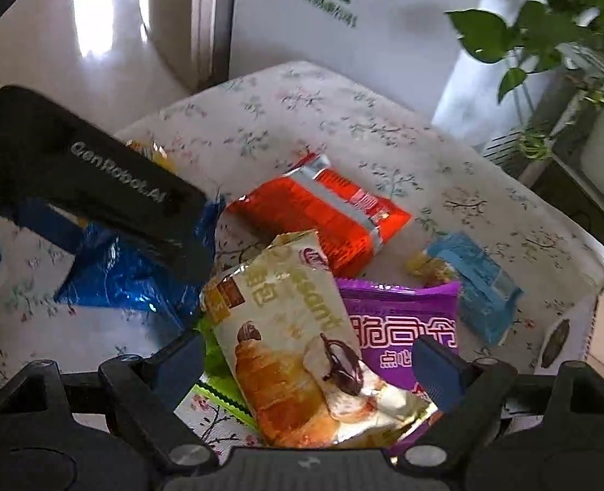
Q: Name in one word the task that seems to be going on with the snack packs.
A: Picking
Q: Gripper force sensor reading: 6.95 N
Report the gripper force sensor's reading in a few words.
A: 6.95 N
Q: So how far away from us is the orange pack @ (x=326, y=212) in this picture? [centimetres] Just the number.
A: 25.1
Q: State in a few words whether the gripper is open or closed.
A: It is open
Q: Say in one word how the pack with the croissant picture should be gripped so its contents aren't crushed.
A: Gently
